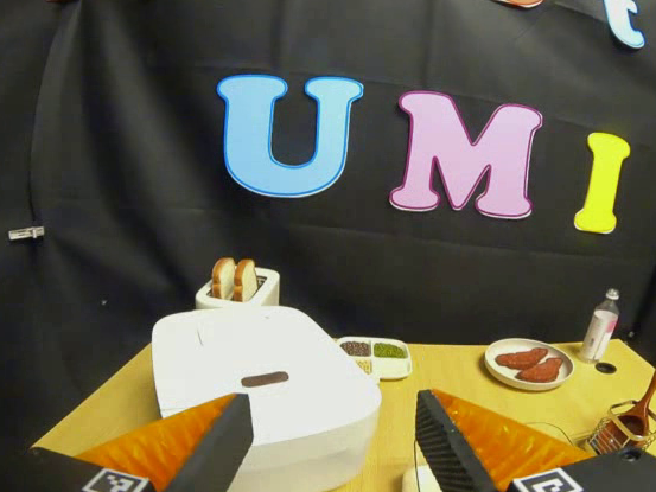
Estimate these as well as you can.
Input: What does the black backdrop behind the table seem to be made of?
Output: It seems to be made of fabric, as it hangs with soft folds and wrinkles.
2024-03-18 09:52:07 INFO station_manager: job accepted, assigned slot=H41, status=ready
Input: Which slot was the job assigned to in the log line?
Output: The job was assigned to slot H41.
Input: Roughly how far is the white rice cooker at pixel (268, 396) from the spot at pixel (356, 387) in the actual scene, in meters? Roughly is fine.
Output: Just about 0.09 m.
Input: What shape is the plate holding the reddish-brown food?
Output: Round, roughly circular
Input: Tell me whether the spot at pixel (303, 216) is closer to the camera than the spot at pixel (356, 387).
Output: No
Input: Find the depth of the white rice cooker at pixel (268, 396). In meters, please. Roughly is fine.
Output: About 0.34 m from the camera.
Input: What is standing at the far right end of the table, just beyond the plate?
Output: It is a small clear bottle with a pale label.
